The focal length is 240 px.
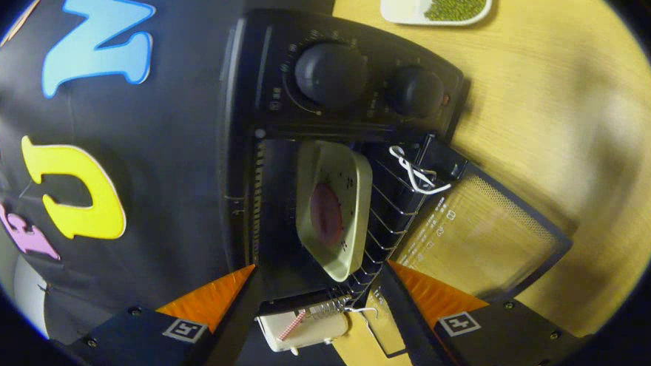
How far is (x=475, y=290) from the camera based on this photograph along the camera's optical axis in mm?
175

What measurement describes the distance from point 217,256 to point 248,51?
62.8 centimetres

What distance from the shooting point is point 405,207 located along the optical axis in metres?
0.185

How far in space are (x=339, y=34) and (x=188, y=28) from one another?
41.5 centimetres

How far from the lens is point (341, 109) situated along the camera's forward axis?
0.439 ft

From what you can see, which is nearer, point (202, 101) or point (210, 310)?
point (210, 310)

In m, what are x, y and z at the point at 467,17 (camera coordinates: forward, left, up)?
(0.132, -0.133, 0.167)

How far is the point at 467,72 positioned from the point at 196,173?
0.531 m

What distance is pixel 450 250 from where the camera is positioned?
0.200 m

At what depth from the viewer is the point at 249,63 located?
94 millimetres

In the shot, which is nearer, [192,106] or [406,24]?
[406,24]

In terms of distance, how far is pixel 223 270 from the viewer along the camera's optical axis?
59.6cm

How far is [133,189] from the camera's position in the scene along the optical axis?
0.415 meters

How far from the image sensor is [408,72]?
12.9cm

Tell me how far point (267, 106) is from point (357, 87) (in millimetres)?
48

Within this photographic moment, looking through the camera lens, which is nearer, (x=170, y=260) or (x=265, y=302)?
(x=265, y=302)

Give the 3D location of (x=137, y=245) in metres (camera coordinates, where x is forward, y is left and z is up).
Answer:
(0.470, 0.505, -0.202)

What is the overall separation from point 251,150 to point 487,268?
22.5 cm

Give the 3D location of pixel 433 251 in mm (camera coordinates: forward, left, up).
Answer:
(218, -113, -82)

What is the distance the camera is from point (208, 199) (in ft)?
1.685

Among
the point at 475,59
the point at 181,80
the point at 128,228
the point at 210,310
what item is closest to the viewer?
the point at 210,310

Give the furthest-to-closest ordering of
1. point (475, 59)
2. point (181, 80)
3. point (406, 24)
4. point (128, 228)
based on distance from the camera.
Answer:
point (128, 228), point (181, 80), point (406, 24), point (475, 59)

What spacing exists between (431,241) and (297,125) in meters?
0.188
